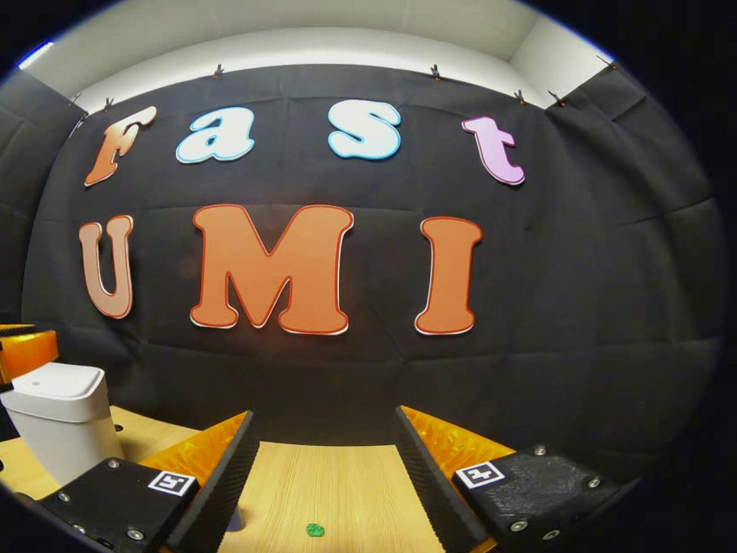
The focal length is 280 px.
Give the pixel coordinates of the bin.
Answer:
[59,411]

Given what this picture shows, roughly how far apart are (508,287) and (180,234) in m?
0.809

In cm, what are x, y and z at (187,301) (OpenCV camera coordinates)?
(-40.8, 6.2, 52.4)

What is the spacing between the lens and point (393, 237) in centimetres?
58.9

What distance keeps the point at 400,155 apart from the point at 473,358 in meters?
0.580

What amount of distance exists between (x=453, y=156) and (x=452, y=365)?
58.3cm

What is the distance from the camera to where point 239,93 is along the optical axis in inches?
22.63

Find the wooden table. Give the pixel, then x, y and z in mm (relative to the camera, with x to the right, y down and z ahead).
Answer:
(357, 490), at (7, 511, 418)

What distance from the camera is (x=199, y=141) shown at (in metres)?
0.553

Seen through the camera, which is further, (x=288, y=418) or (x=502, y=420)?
(x=502, y=420)

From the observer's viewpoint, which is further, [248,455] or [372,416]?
[372,416]

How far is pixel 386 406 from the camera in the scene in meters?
0.605

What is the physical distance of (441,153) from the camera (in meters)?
0.621

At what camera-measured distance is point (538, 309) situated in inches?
25.33

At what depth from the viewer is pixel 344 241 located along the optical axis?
1.881ft

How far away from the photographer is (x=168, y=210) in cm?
52.6

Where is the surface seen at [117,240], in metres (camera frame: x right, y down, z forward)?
(-0.620, -0.119, 0.472)

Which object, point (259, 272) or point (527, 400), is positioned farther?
point (527, 400)

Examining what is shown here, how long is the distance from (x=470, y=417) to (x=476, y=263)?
18.33 inches
